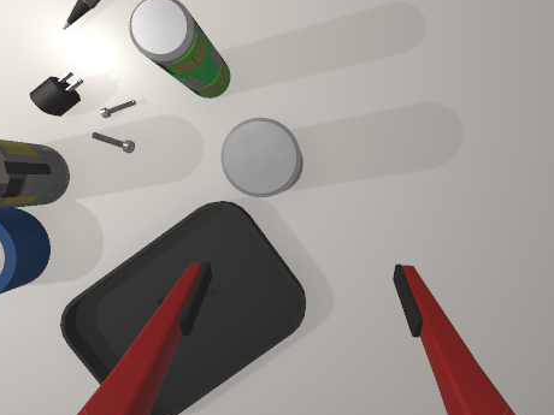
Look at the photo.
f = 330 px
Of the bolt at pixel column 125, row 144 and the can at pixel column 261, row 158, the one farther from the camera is the bolt.
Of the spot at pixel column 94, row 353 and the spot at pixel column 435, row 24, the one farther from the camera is the spot at pixel column 94, row 353.
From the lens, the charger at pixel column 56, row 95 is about 0.399 m away.
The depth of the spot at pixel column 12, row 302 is 0.463 m.
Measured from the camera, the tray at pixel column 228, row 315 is 0.432 m away.
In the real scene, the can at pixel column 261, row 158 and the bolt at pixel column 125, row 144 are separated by 0.201 m, point to point.
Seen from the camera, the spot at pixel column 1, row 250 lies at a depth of 0.458 m.
